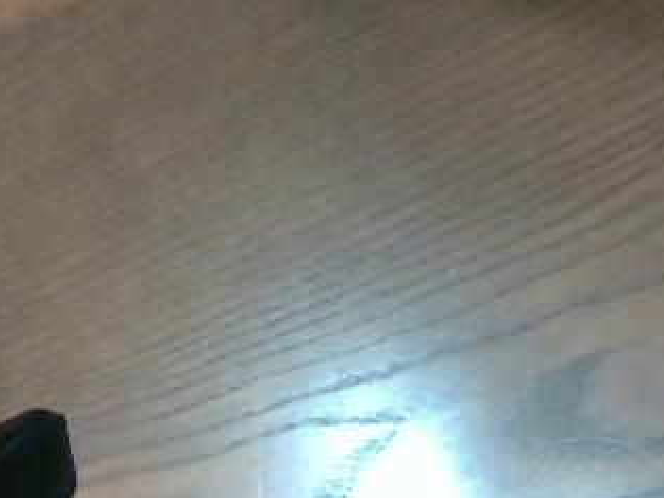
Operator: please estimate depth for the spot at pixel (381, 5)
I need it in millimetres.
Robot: Approximately 220 mm
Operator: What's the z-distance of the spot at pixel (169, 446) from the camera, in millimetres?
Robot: Approximately 265 mm
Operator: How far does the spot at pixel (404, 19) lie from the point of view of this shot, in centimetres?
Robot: Approximately 22.0 cm
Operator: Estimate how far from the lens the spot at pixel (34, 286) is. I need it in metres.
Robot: Approximately 0.262 m
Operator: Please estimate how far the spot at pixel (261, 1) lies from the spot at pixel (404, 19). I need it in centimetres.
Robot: Approximately 4.8 cm
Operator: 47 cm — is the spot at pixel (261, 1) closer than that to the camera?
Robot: Yes
